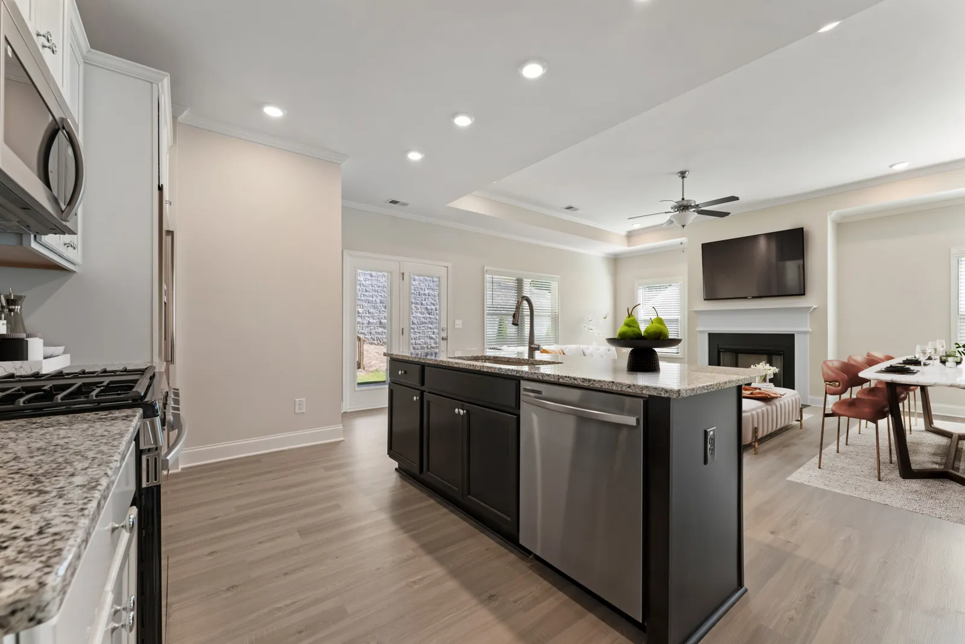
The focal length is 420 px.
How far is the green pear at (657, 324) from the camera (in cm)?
191.8
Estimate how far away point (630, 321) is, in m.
1.985
